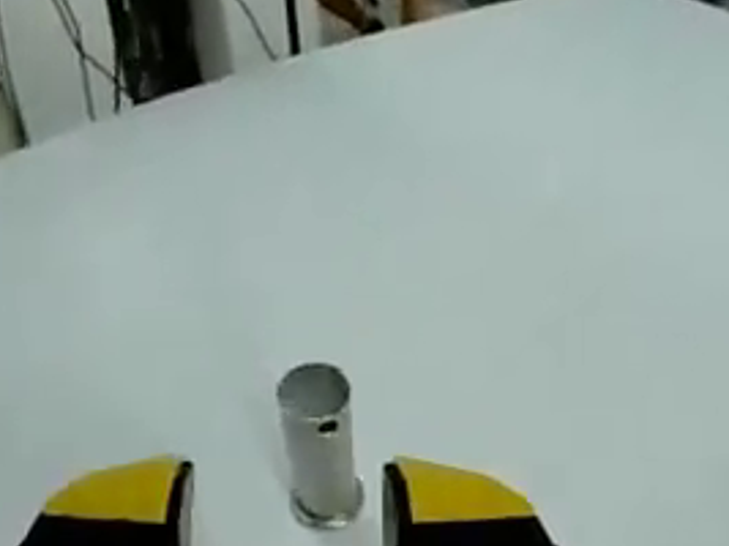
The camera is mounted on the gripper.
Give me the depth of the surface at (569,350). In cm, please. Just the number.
24.4

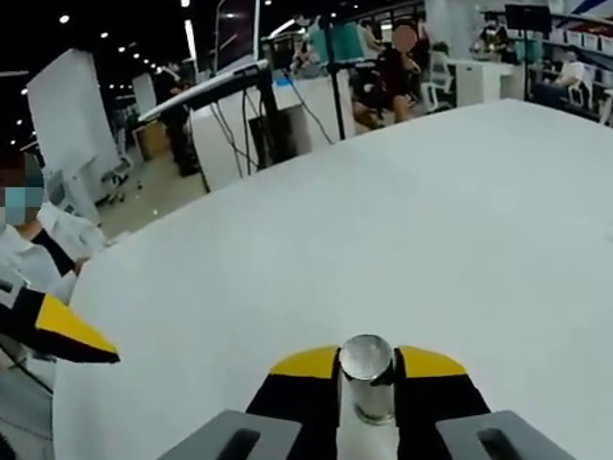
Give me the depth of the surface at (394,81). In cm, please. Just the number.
202.2

